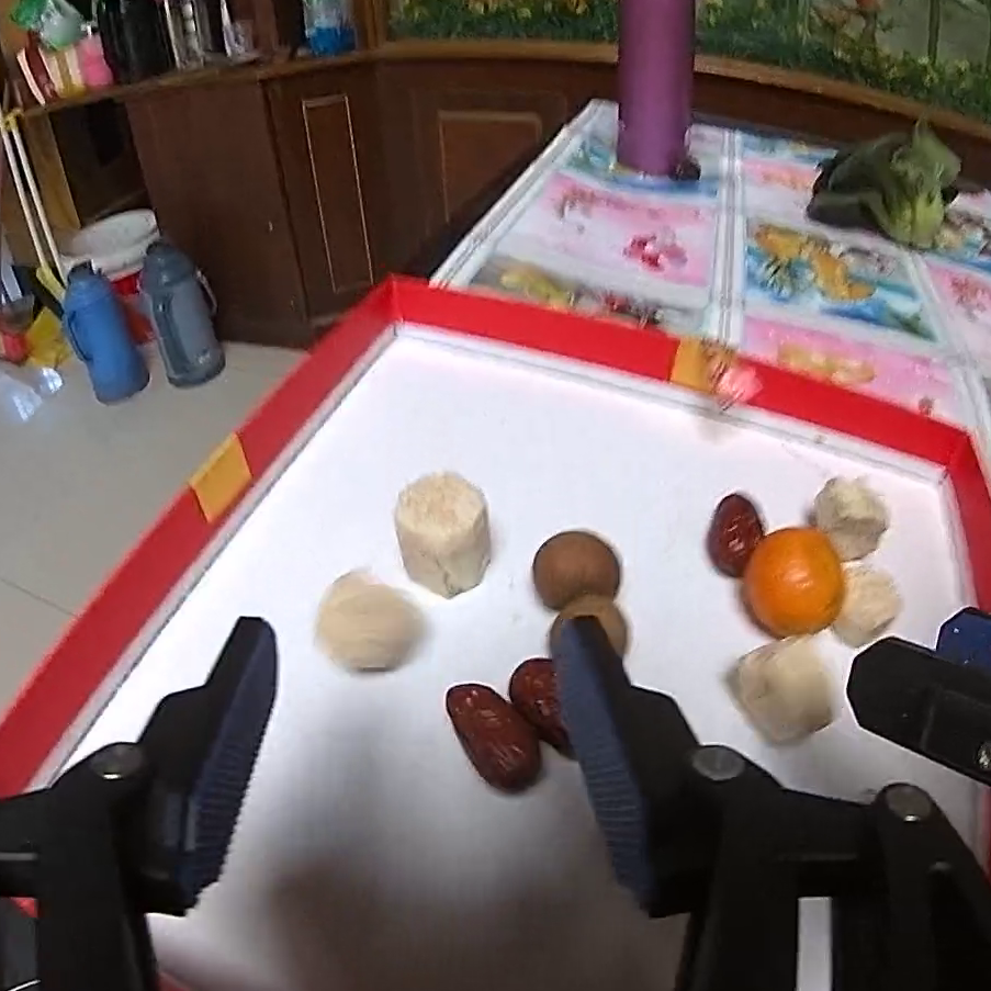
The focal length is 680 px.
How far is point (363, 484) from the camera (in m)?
0.231
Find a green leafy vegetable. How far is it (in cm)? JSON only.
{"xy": [888, 192], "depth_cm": 36.5}
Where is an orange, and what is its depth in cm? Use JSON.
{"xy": [795, 582], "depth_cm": 16.3}
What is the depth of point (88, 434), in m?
1.516
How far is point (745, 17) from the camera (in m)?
0.988
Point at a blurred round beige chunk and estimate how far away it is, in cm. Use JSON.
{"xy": [369, 637], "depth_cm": 17.2}
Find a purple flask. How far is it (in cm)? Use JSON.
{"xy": [654, 60], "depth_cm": 42.1}
